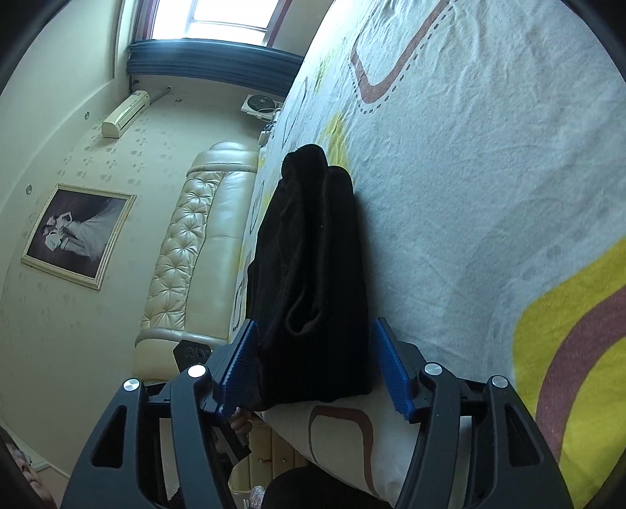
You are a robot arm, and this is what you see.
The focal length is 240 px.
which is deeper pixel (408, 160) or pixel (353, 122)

pixel (353, 122)

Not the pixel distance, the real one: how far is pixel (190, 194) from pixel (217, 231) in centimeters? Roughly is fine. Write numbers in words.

forty-one centimetres

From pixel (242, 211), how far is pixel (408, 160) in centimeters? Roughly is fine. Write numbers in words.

one hundred thirty-seven centimetres

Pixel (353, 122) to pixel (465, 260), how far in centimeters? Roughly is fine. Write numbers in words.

nineteen centimetres

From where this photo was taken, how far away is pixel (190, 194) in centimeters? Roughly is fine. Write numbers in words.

one hundred forty-one centimetres

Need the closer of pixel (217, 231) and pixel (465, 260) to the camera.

pixel (465, 260)

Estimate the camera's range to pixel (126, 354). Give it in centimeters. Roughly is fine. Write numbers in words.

one hundred five centimetres

